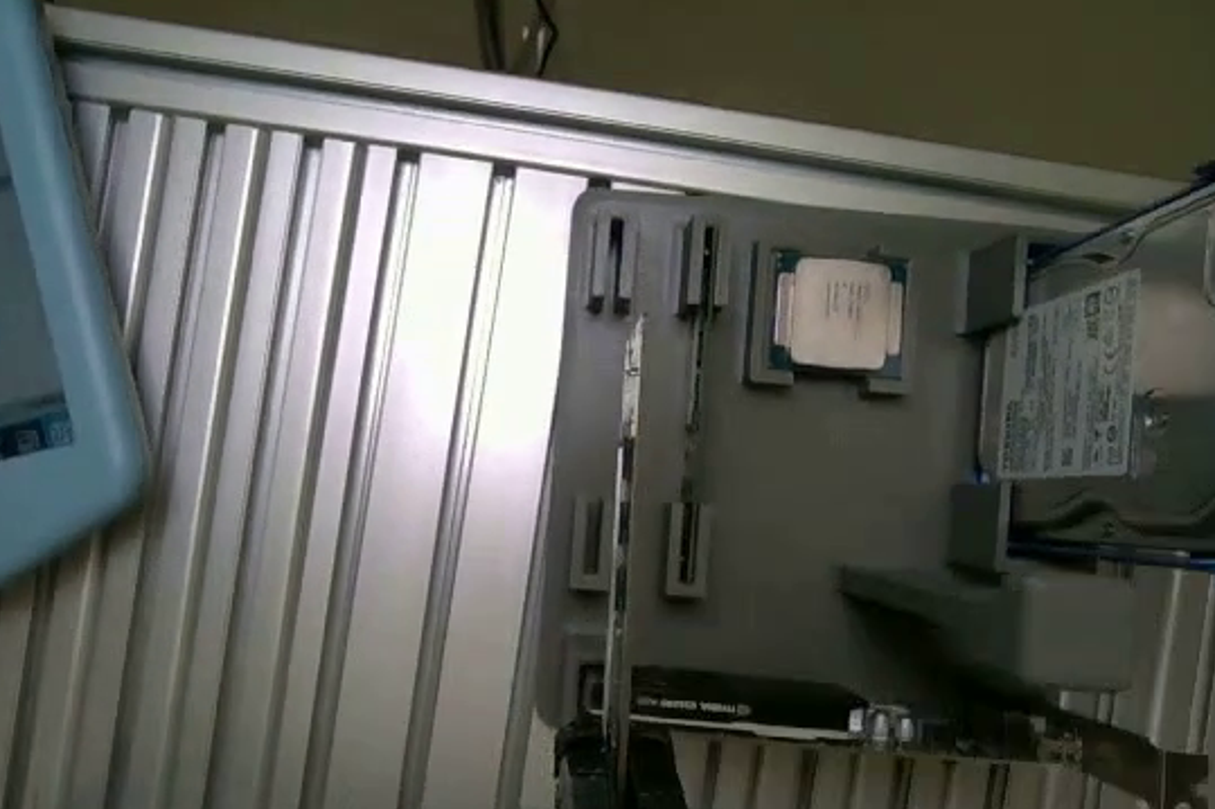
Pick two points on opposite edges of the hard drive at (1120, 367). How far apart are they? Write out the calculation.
Actual size ≈ 10.1 cm
Edges: (1120, 226), (1120, 553)
Size in the image = 553 - 226 = 327 px
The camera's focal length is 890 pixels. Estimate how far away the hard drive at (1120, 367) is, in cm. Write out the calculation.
Distance = focal length * actual size / size in the image = 890 * 10.1 / 327 = 27.5 cm
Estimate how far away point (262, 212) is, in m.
0.36
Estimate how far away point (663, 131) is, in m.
0.36
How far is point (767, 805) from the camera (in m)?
0.36
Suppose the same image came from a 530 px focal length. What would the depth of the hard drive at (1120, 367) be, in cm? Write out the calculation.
Distance = focal length * actual size / size in the image = 530 * 10.1 / 327 = 16.4 cm
